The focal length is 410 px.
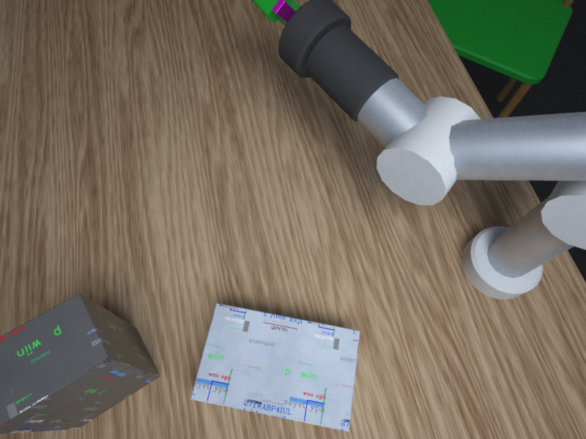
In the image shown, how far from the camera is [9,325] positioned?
1.586 feet

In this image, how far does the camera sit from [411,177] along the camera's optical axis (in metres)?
0.361

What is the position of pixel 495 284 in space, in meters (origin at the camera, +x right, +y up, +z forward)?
(0.243, -0.079, 0.490)

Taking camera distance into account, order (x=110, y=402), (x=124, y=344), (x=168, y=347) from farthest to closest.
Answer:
(x=168, y=347), (x=110, y=402), (x=124, y=344)

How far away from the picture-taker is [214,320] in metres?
0.437

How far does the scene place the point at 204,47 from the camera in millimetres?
691

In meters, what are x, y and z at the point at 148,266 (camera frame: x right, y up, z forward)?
(-0.185, -0.060, 0.520)

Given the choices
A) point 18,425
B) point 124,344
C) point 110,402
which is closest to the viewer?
point 18,425

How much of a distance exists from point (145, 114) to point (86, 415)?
16.48 inches

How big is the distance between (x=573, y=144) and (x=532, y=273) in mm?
252

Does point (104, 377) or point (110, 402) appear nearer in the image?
point (104, 377)

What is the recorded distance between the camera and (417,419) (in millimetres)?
454

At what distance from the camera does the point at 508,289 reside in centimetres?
48.8

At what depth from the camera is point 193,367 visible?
47.0cm

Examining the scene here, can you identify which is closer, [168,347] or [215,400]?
[215,400]

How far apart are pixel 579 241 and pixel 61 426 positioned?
0.514 metres

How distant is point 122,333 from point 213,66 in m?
0.455

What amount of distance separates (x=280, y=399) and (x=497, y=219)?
38.3 cm

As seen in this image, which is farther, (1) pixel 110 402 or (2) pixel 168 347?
(2) pixel 168 347

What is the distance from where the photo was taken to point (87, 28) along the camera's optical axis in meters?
0.702

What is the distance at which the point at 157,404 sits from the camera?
452 mm

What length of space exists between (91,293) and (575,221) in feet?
1.716

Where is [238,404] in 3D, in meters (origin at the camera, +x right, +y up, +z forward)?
(-0.054, -0.183, 0.402)
